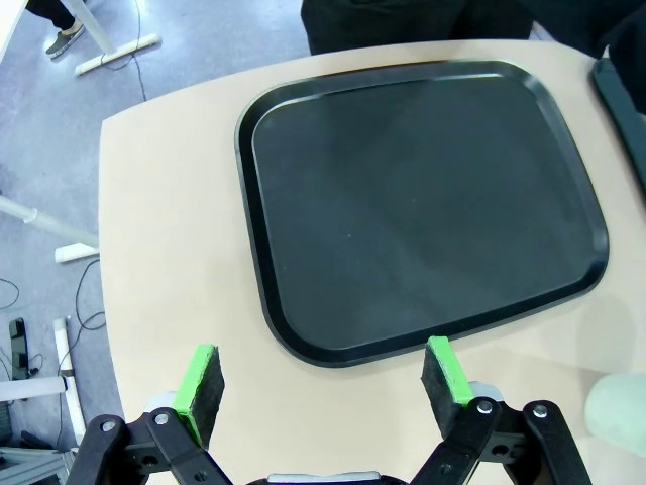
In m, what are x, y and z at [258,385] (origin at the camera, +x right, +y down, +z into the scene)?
(-0.054, 0.115, 0.290)

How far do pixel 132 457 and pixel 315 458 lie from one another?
0.23 metres

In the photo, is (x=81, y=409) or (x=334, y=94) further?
(x=81, y=409)

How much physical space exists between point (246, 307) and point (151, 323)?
9.3cm

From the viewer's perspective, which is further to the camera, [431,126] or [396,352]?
[431,126]

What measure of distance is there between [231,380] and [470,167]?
0.957ft

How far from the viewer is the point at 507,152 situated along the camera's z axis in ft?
1.07

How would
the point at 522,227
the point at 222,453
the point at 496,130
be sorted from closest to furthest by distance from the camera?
the point at 222,453 < the point at 522,227 < the point at 496,130

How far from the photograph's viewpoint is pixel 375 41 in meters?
0.45

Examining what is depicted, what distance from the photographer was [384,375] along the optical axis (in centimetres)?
28.9

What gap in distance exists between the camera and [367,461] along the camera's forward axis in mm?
273

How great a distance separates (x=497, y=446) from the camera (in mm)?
88

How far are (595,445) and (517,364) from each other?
148mm

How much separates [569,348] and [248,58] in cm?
156.7

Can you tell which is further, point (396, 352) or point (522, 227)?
point (522, 227)

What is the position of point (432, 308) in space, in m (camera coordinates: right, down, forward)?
(0.093, 0.051, 0.297)

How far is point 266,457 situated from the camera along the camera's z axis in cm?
27.6

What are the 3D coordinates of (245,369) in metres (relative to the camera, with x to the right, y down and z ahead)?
(-0.065, 0.102, 0.294)

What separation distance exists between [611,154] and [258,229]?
0.41m

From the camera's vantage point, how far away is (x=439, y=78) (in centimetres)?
34.7

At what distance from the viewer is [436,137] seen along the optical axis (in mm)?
331

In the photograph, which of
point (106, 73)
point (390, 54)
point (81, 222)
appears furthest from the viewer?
point (106, 73)

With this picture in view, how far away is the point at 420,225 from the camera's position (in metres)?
0.31
